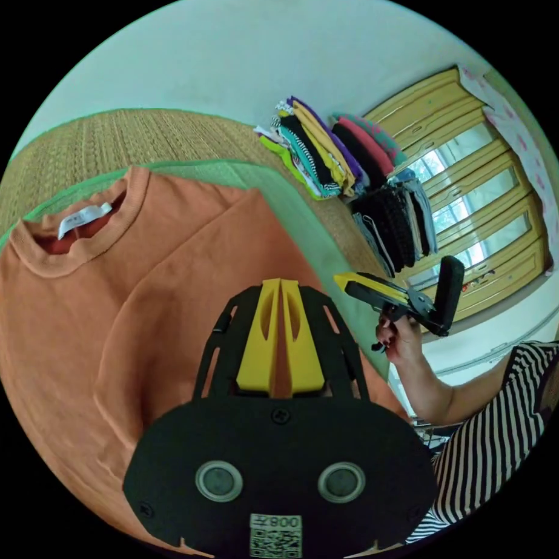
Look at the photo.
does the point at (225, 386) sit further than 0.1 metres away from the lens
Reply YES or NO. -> NO.
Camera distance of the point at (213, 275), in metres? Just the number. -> 0.206
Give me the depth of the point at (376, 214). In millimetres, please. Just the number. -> 711
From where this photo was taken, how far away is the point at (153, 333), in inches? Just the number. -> 5.4
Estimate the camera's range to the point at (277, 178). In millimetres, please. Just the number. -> 426
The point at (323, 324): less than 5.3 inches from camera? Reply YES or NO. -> YES.
